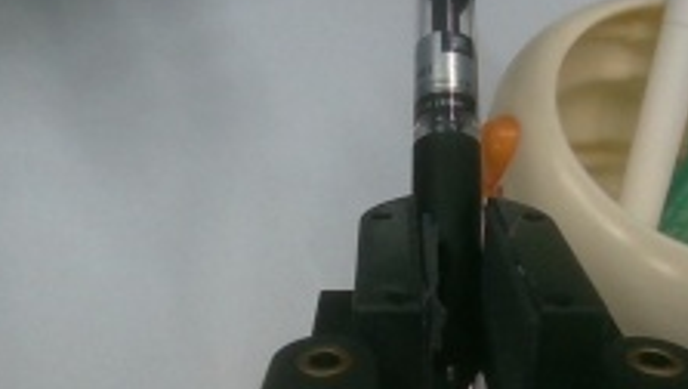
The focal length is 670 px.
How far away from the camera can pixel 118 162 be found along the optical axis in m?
0.271

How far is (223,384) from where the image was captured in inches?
8.71

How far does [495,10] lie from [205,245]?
0.569 ft

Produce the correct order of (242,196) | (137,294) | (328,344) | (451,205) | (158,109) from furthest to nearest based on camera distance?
(158,109)
(242,196)
(137,294)
(451,205)
(328,344)

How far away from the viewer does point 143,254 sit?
0.248m

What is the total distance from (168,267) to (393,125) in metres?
0.105

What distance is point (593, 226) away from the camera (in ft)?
0.464

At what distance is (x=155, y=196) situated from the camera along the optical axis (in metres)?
0.262

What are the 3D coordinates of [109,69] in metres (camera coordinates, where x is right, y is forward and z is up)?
(-0.101, 0.298, 0.054)

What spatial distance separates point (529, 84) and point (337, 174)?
0.375 feet

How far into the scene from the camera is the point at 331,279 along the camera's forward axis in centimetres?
24.1

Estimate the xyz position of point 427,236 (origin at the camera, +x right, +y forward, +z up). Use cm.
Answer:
(1.3, 10.5, -0.7)

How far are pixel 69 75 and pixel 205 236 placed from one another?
104 mm

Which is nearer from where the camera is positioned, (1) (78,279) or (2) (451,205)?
(2) (451,205)

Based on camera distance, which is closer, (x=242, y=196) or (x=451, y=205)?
(x=451, y=205)

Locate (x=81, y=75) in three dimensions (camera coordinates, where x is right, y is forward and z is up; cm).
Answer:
(-11.2, 29.7, 5.1)

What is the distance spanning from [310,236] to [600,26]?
0.126m

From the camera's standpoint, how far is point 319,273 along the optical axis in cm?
24.2

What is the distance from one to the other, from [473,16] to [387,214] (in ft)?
0.163

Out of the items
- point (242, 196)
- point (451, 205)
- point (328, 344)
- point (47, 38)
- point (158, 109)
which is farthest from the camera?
point (47, 38)

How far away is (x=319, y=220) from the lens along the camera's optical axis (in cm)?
25.5

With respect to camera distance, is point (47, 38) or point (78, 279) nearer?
point (78, 279)

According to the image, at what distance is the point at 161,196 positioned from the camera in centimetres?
26.2
